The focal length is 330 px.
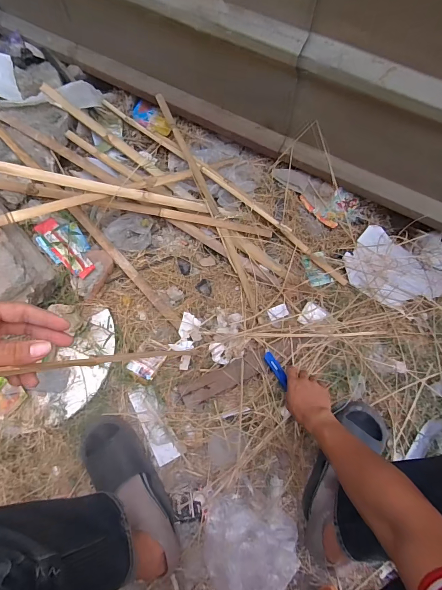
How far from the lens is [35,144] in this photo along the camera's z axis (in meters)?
0.917

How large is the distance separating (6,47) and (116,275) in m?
0.902

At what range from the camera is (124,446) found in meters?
0.704

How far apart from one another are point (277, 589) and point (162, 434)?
1.200ft

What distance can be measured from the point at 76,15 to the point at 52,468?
1225 millimetres

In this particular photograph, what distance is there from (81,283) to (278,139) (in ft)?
2.147

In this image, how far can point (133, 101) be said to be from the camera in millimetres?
1076

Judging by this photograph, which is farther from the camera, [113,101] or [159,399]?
[113,101]

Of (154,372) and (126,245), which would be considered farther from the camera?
(126,245)

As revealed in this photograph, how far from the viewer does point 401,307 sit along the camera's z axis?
834 mm

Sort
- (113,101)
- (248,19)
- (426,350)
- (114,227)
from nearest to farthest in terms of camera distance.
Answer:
1. (248,19)
2. (426,350)
3. (114,227)
4. (113,101)

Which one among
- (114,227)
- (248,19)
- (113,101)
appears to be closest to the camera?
(248,19)

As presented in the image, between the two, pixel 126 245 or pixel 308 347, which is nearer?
pixel 308 347

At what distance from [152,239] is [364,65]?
2.042 feet

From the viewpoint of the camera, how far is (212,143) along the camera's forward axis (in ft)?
3.475

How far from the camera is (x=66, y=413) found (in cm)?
74.7

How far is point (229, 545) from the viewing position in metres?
0.648

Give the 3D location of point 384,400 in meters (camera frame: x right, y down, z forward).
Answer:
(0.381, 0.248, 0.762)

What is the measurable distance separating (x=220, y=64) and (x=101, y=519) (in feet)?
3.552

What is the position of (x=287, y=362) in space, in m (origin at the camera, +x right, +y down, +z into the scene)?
(0.162, 0.165, 0.793)

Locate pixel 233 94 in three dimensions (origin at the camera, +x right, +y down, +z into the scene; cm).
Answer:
(3.5, -57.0, 95.2)

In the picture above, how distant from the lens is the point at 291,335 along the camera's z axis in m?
0.799

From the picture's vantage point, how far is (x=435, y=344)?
79.9cm
